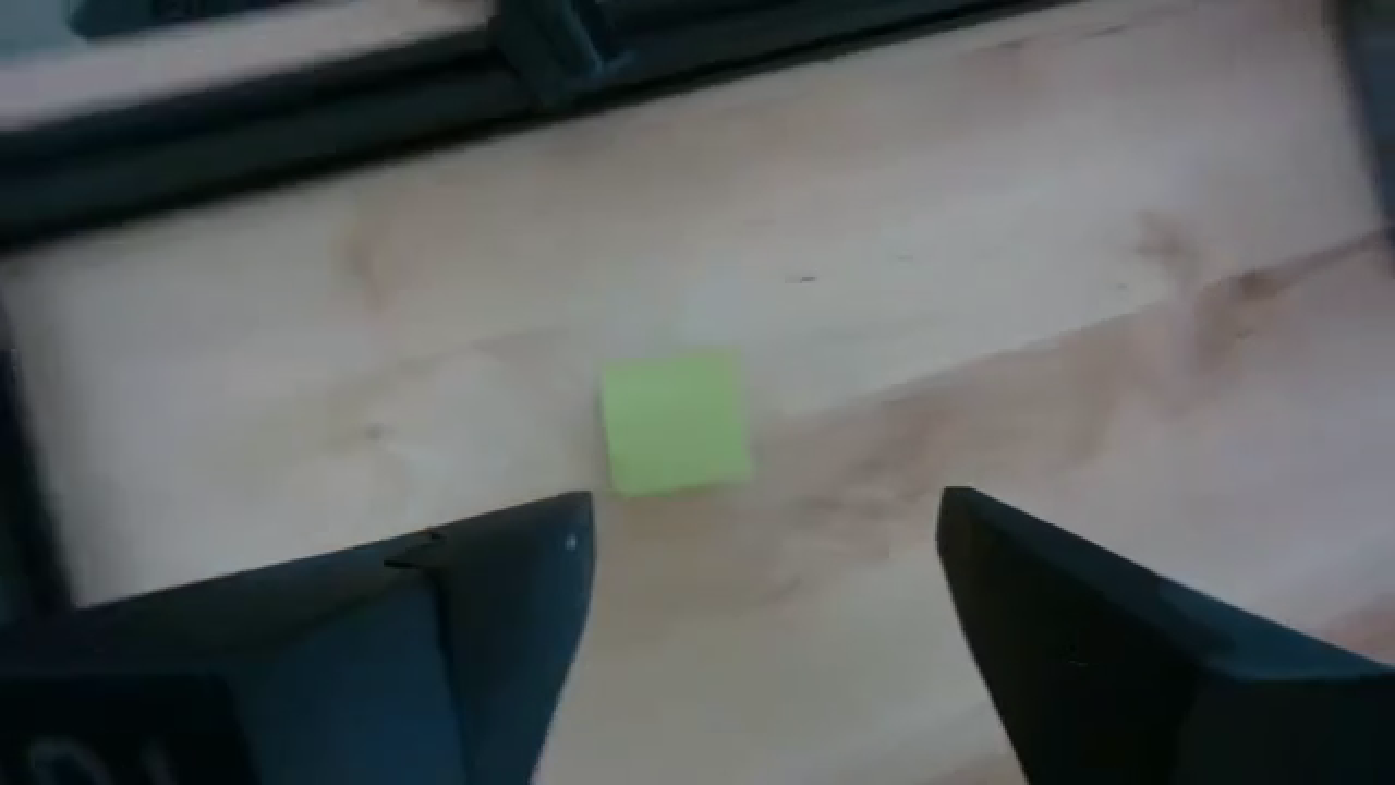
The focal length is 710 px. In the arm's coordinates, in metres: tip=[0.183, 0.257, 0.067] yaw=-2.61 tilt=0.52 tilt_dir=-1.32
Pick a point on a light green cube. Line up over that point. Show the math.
Light green cube: at (678, 426)
Where the gripper would land: (699, 515)
Offset right in the image ≈ -0.008 m
Offset up in the image ≈ 0.020 m
Image right, in the arm's axes = (cos(yaw), sin(yaw)) = (cos(-2.61), sin(-2.61)) = (-0.862, -0.507)
Image up, in the arm's axes = (-sin(yaw), cos(yaw)) = (0.507, -0.862)
Move = offset right × image right + offset up × image up = -0.008 × (-0.862, -0.507) + 0.020 × (0.507, -0.862) = (0.017, -0.013) m
Target = tip + move = (0.183, 0.257) + (0.017, -0.013) = (0.200, 0.244) m
Length of the move = √(0.017² + (-0.013)²) = 0.021 m
Lined up before the move (within 0.02 m)? 0.021 ≥ 0.02, so no
